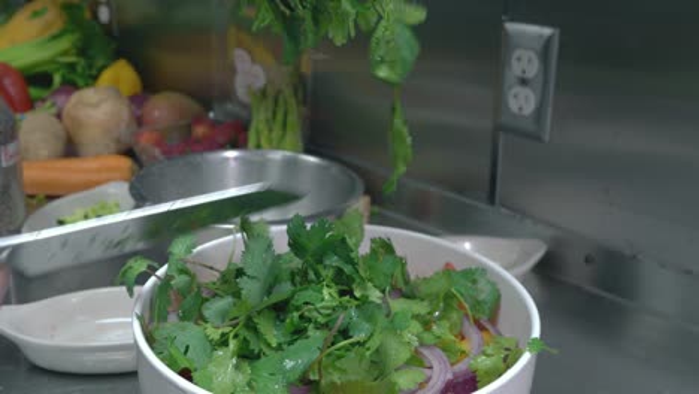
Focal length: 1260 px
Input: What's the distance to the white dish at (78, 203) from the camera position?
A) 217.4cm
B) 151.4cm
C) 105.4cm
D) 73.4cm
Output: B
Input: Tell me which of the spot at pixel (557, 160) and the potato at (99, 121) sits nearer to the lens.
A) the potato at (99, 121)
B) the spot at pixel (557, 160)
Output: B
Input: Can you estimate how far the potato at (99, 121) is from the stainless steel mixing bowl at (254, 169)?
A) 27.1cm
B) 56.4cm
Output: A
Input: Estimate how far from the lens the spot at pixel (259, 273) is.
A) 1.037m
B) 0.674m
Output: A
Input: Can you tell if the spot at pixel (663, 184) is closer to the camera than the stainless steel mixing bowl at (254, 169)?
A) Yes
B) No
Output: A
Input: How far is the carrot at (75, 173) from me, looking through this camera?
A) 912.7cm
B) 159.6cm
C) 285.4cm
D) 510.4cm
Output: B
